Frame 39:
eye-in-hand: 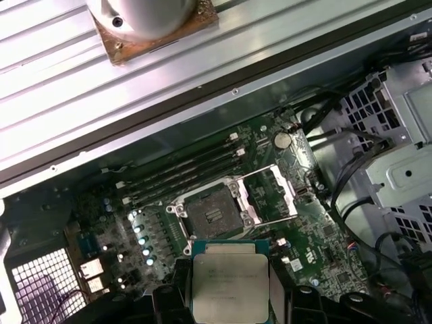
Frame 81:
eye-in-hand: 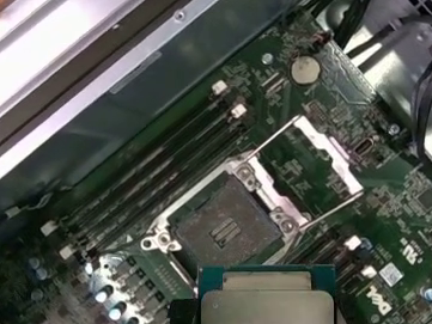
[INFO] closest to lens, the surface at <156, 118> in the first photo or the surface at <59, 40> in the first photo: The surface at <156, 118> in the first photo.
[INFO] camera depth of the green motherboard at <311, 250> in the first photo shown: 32.4 cm.
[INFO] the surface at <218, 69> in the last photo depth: 33.1 cm.
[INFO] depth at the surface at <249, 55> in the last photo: 33.1 cm.
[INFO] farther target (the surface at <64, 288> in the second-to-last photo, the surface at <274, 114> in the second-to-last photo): The surface at <274, 114> in the second-to-last photo.
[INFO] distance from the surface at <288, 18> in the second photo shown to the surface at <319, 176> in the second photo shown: 11.2 cm.
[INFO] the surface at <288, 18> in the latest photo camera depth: 32.5 cm.
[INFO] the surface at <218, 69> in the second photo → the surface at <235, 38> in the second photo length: 3.3 cm.
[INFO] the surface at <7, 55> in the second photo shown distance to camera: 36.1 cm.
